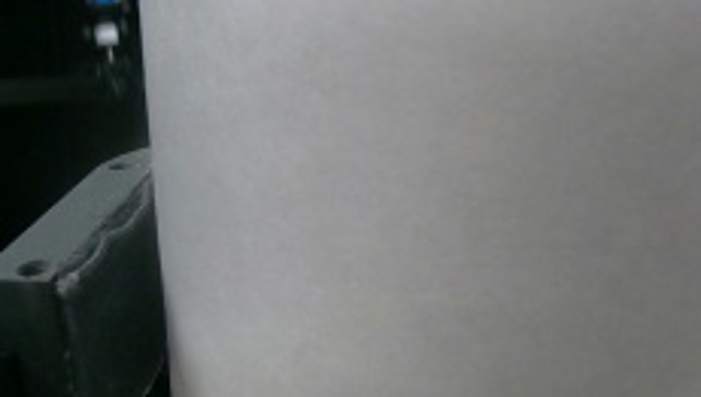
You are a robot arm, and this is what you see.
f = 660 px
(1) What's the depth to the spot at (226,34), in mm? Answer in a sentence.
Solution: The spot at (226,34) is at a depth of 53 millimetres.
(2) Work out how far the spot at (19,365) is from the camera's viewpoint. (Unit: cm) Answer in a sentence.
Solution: In this image, the depth of the spot at (19,365) is roughly 6.9 centimetres.
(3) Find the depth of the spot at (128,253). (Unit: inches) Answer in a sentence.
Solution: In camera coordinates, the spot at (128,253) has a depth of 3.1 inches.
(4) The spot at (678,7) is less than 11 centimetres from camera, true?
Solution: yes
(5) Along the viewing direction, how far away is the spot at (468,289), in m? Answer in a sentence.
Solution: The distance from the camera to the spot at (468,289) is 0.052 metres.
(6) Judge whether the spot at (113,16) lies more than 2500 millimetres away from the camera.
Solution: no
